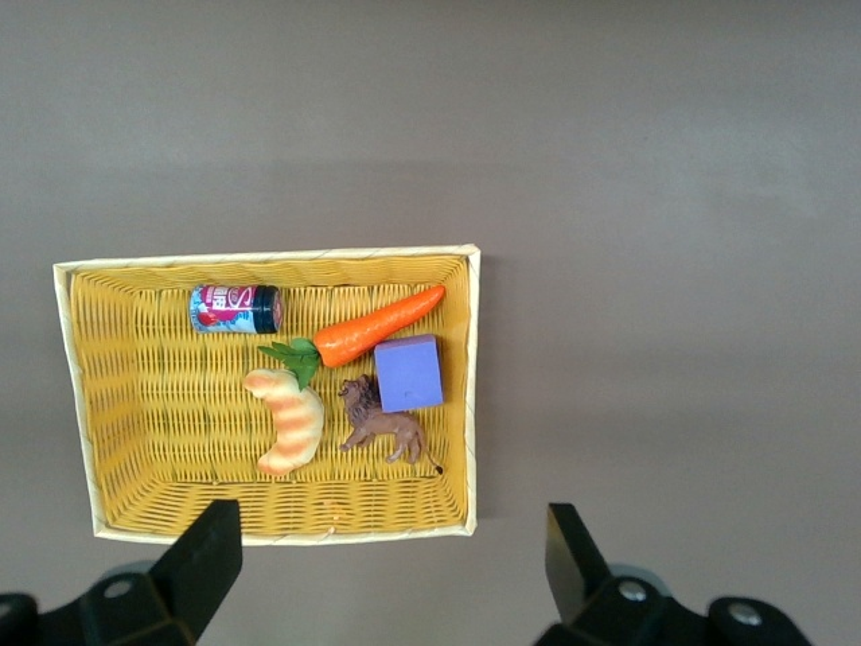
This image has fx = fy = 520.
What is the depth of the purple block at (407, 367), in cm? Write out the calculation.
Real span ~ 6.9 cm
Opposite edges: (403, 338), (414, 408)
Apparent span = sqrt((414 - 403)**2 + (408 - 338)**2) = 71 px
Distance = focal length * real span / apparent span = 520 * 6.9 / 71 = 50.5 cm
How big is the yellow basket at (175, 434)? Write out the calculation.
Real span ~ 38.6 cm
Opposite edges: (77, 407), (474, 390)
Apparent span = sqrt((474 - 77)**2 + (407 - 390)**2) = 397 px
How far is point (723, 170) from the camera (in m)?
0.535
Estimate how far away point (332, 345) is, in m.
0.513
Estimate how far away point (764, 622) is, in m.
0.092
